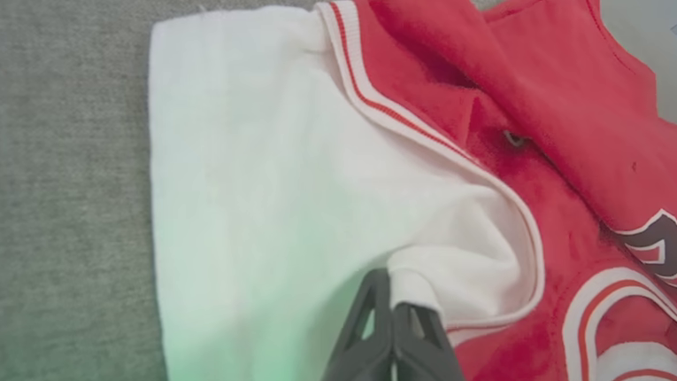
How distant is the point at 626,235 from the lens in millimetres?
185

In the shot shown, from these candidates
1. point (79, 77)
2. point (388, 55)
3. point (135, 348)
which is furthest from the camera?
point (388, 55)

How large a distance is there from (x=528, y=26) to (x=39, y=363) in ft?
0.888

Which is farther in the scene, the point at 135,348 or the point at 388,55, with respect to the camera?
the point at 388,55

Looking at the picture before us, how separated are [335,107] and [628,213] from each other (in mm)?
142

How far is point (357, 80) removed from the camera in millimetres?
152

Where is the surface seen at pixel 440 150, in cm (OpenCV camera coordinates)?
(3.5, -1.4, 14.6)

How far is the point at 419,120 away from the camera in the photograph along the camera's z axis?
15.3 cm

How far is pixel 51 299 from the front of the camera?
10.1 centimetres

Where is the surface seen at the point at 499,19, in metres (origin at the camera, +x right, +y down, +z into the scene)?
(0.090, -0.095, 0.242)

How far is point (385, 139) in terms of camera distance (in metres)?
0.147

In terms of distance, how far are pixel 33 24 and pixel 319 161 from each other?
0.082 metres

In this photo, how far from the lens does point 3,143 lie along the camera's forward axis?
4.37 inches

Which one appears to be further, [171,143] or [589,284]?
[589,284]

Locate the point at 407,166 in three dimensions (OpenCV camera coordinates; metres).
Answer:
(0.023, -0.008, 0.145)

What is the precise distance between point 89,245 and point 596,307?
0.607ft

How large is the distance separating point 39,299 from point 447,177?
0.375 feet

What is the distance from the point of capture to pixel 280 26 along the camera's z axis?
0.157m

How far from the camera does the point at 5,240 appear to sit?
10.2 centimetres

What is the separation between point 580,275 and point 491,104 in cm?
8.2

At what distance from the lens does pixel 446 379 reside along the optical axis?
69 millimetres

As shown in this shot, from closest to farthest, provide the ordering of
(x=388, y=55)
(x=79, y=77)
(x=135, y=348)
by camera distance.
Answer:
(x=135, y=348) → (x=79, y=77) → (x=388, y=55)

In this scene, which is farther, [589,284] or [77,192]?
[589,284]
